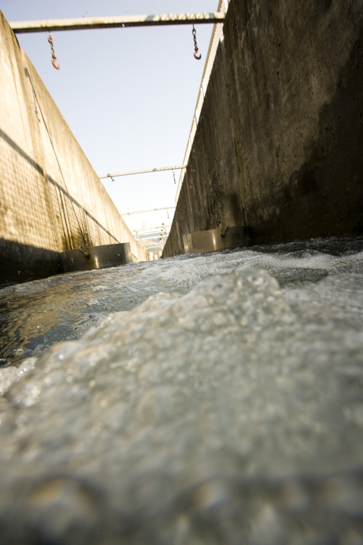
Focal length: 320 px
Need depth of pixel (252, 378) from the camera. [cm]
97.0 centimeters
In this picture, how far from the camera is the horizontal pipe located at (116, 22)? [cm]
362.5 centimeters
I need to know: is pixel (93, 252) over 600 centimeters from the camera? Return a boolean.
False
Estimate the real-world distance between the horizontal pipe located at (116, 22) and pixel (280, 400). [cm]
431.4 centimeters
How far back from the lens is pixel (92, 364)? [cm]
105.3 centimeters
How far off is pixel (280, 400) from whoever took this picture? [cm]
92.8 centimeters
